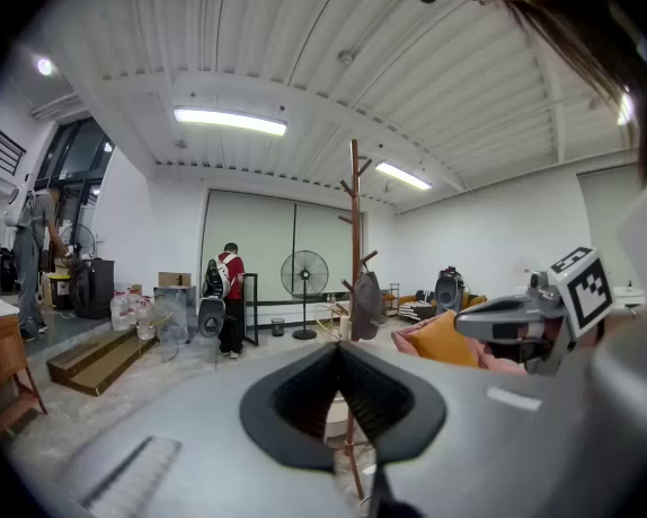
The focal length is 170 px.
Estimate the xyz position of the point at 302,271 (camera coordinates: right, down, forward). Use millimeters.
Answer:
(-345, 204, 2779)

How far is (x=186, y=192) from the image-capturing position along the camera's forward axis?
2.48 meters

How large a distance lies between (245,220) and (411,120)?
3114mm

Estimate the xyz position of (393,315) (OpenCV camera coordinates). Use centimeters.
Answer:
(166.2, 134.4, 371.0)

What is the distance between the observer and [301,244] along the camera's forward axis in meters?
3.52

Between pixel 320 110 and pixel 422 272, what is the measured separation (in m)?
3.62

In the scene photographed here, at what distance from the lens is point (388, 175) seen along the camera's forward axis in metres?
2.86

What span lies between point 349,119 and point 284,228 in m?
2.33

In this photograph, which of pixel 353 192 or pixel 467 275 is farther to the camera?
pixel 467 275

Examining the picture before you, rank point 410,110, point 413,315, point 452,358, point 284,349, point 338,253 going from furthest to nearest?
point 338,253 → point 413,315 → point 284,349 → point 410,110 → point 452,358

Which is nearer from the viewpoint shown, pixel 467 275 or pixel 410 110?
pixel 410 110

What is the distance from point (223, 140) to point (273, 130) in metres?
1.10

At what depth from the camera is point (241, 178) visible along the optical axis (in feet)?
9.43

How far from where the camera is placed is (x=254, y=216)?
3150mm

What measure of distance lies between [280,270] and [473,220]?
3.89 meters

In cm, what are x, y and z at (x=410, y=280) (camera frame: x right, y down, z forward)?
(211.0, 52.1, 378.5)

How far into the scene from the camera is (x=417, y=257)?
365.1 cm

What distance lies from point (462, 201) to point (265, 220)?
397.1 centimetres

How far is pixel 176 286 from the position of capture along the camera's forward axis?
2.18m

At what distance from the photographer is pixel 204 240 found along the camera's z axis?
275.8cm

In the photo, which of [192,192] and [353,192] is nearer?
[353,192]

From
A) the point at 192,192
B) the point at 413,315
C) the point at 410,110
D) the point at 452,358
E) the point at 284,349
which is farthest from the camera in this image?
the point at 413,315

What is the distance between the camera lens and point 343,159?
2.52 m
